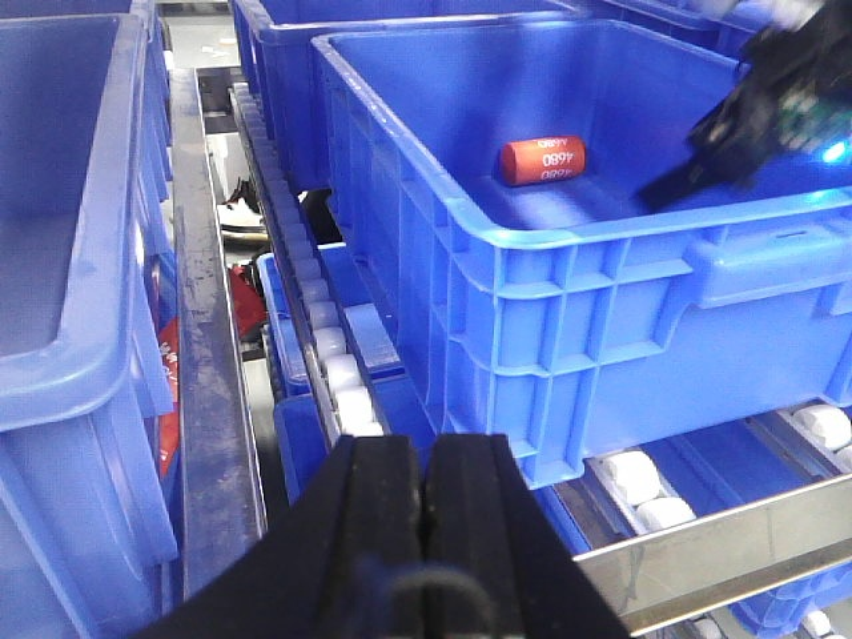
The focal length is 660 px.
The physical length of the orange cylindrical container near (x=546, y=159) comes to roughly 87 millimetres.
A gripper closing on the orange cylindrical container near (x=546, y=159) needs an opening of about 44 millimetres.
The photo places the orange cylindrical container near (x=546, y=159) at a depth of 685 millimetres.
